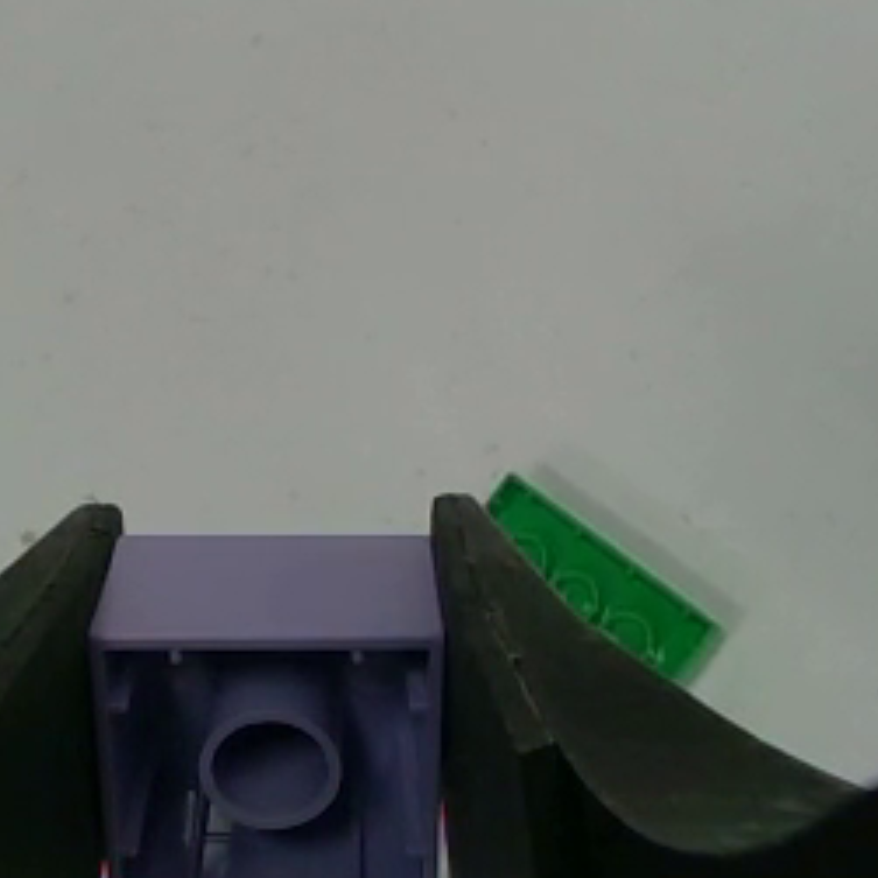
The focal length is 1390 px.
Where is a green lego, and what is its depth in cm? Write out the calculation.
Location: (582, 568)
Opposite edges: (491, 501), (701, 658)
Size in pixels = √((701 - 491)² + (658 - 501)²) = 262 px
Actual size ≈ 6.4 cm
Depth = focal length × actual size / size in pixels = 1390 × 6.4 / 262 = 34.0 cm
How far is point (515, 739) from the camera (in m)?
0.082
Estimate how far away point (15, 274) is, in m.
0.460
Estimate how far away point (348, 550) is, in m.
0.135
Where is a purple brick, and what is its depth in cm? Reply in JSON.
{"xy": [264, 666], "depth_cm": 12.6}
